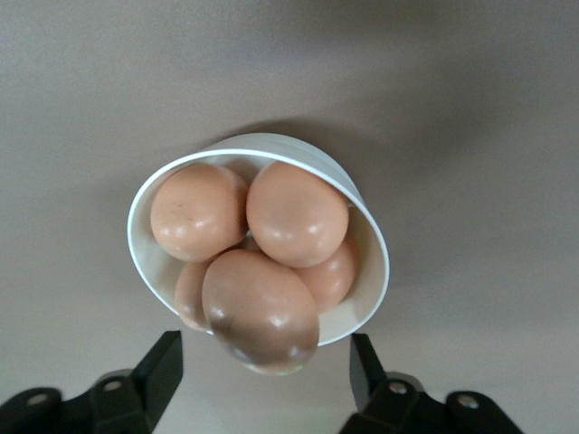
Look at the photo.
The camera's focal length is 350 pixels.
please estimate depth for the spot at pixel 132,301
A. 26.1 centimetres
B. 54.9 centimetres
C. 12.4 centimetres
A
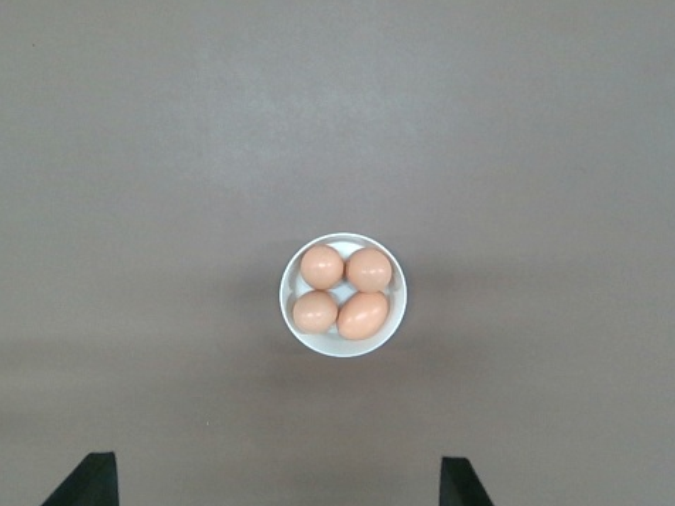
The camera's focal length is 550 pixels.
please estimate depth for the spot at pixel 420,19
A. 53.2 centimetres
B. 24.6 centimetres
A
